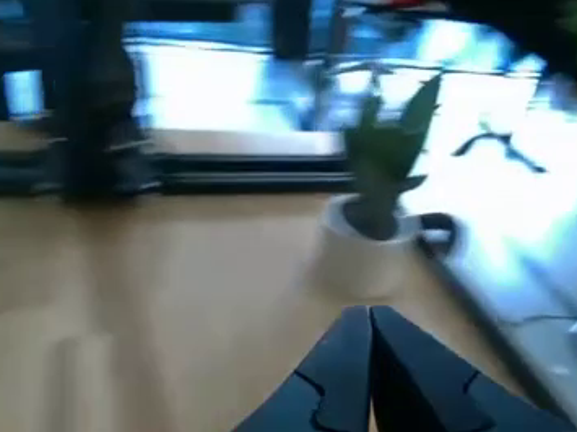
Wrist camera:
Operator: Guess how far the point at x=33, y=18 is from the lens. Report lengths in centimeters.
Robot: 82.3 cm.
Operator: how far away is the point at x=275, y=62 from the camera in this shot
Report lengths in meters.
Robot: 3.697 m.
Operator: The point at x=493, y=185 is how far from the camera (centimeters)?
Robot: 278.1 cm.
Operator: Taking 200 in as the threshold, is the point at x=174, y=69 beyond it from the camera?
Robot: No.
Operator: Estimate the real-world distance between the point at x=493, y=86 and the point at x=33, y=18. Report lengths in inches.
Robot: 148.7 in.
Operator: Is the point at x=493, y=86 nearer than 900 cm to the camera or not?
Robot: Yes.
